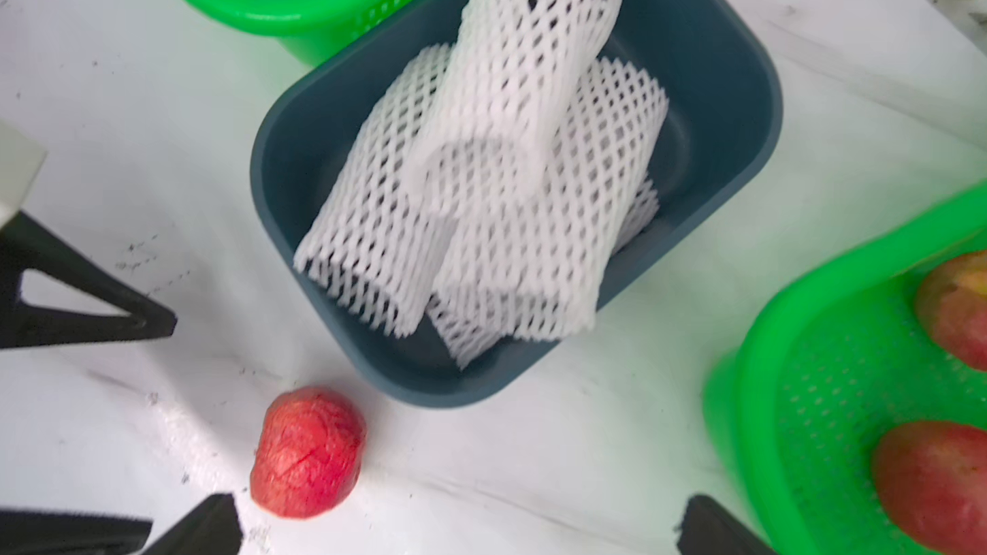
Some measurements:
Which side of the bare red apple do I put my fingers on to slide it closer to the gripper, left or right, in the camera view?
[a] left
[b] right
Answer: a
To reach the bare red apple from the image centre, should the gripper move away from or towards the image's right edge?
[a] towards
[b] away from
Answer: b
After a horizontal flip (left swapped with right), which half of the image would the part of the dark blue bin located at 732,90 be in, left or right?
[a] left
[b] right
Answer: a
